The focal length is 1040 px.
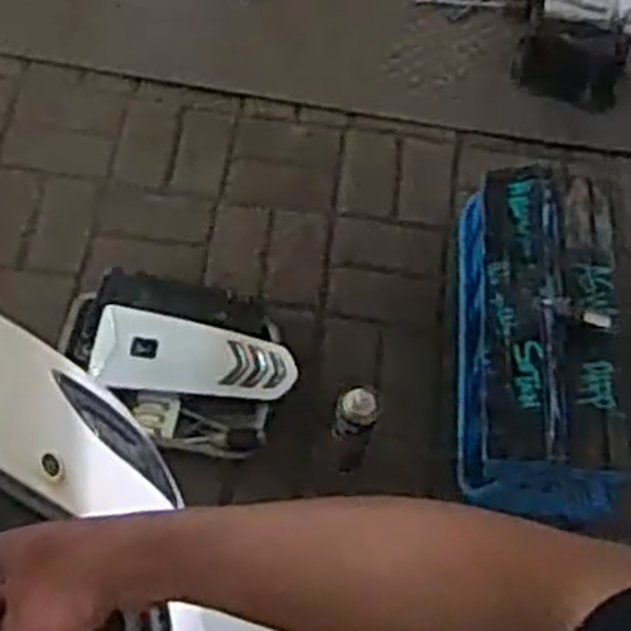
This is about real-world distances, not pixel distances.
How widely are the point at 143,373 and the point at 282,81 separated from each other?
0.850 metres

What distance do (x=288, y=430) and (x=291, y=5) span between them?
1.092m

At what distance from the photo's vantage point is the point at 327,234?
1.905 meters

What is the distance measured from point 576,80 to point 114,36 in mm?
958

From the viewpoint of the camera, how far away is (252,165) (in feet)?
6.494

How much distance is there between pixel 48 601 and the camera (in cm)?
52.7

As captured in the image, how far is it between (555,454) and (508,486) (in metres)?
0.081

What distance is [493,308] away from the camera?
162.2 centimetres

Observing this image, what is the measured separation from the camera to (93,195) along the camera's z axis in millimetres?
1926

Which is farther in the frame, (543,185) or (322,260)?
(322,260)

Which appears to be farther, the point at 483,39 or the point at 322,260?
the point at 483,39

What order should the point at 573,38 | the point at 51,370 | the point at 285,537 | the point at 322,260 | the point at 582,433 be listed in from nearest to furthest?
1. the point at 285,537
2. the point at 51,370
3. the point at 582,433
4. the point at 322,260
5. the point at 573,38

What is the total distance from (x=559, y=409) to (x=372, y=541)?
3.549ft

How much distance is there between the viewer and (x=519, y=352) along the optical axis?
1555 millimetres

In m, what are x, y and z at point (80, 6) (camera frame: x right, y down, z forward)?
(-0.499, -0.652, 2.235)

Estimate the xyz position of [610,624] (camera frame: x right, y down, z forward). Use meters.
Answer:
(0.119, 0.125, 0.417)

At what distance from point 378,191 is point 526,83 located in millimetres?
455

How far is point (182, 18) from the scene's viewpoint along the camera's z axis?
2.267 meters

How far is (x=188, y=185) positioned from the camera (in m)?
1.948

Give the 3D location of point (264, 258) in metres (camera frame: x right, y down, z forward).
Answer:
(-0.091, -0.100, 1.861)

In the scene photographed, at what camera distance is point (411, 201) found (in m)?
1.932

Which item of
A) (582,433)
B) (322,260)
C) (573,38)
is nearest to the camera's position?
(582,433)

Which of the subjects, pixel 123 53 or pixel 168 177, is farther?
pixel 123 53
